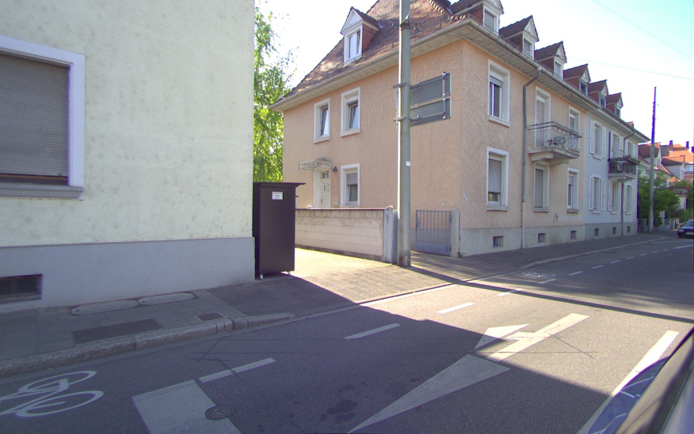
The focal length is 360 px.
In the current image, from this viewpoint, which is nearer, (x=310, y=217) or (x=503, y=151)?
(x=310, y=217)

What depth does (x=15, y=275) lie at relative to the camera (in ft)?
16.5

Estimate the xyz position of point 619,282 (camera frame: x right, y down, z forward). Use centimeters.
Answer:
(633, 153, 821)

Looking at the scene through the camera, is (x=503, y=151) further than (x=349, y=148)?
No

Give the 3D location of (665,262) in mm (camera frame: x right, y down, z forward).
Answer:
(10607, 1564, 11783)

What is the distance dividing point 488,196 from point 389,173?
3845mm

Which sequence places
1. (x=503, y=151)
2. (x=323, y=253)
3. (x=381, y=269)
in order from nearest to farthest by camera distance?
1. (x=381, y=269)
2. (x=323, y=253)
3. (x=503, y=151)

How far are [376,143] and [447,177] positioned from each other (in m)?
3.79

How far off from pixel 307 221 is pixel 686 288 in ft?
33.5

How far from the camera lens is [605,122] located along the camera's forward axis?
22.4m

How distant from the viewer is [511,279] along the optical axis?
856 centimetres

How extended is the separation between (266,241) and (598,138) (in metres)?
23.2

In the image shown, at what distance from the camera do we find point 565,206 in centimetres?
1822

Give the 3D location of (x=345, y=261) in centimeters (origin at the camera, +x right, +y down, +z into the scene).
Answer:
(7, 127, 979)

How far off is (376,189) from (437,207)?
3151 millimetres

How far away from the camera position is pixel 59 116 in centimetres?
537

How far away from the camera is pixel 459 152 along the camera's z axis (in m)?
12.1

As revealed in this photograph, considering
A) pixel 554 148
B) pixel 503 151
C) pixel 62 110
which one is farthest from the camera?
pixel 554 148

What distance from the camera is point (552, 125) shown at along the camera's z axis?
16.9m

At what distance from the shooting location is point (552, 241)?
673 inches

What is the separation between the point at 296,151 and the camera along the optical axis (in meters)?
20.0

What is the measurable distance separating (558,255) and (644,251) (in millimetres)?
5760
